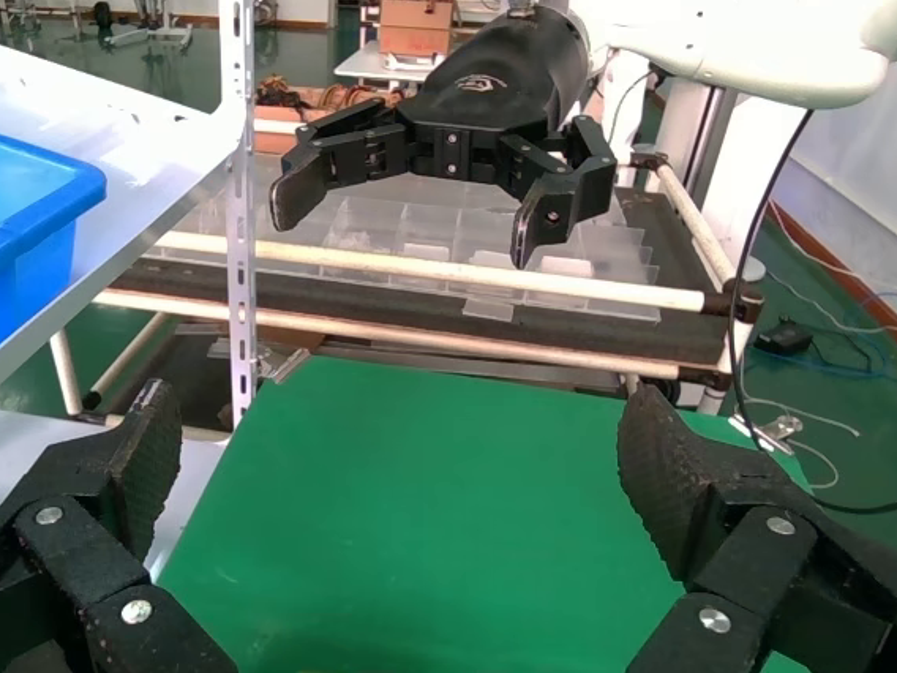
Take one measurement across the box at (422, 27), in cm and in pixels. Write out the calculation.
Real size ~ 35.0 cm
Edges: (381, 26), (450, 28)
Apparent size = sqrt((450 - 381)**2 + (28 - 26)**2) = 69 px
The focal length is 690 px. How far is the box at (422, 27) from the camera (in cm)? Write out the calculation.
Depth = focal length * real size / apparent size = 690 * 35.0 / 69 = 350.0 cm
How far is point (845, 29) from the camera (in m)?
0.465
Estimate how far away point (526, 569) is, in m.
0.594
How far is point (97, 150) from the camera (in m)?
0.555
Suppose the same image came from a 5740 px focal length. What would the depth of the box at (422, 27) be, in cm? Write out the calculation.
Depth = focal length * real size / apparent size = 5740 * 35.0 / 69 = 2911.6 cm
